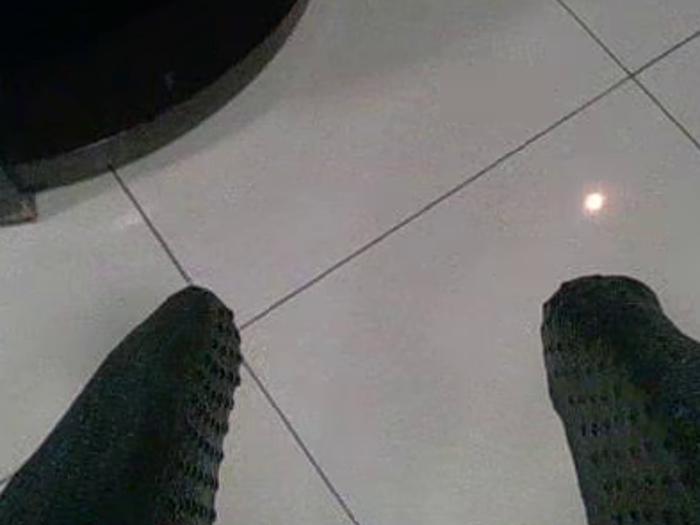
d(the spot at pixel (x=364, y=274), the spot at pixel (x=307, y=508)) (cm) = 22
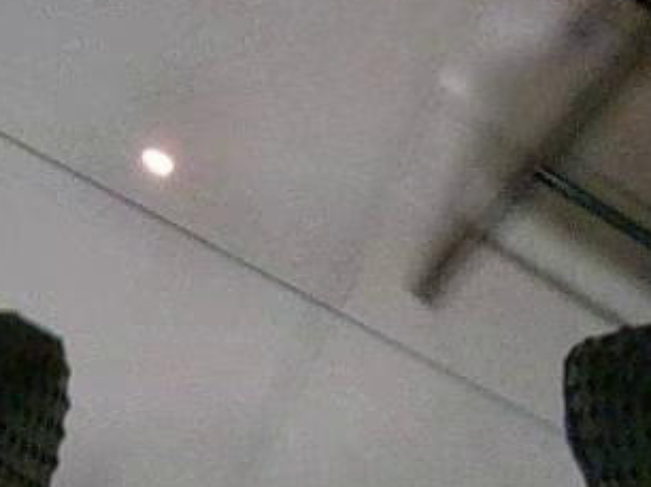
d(the spot at pixel (x=362, y=107), the spot at pixel (x=432, y=332)) (cm) = 24
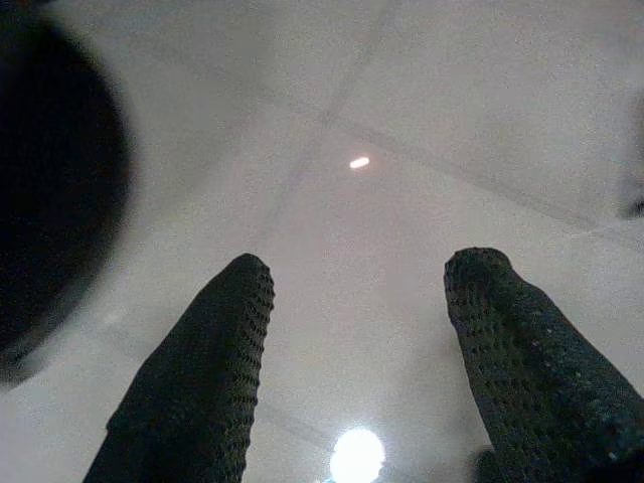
d(the spot at pixel (x=605, y=127), the spot at pixel (x=261, y=231)) (cm) = 76
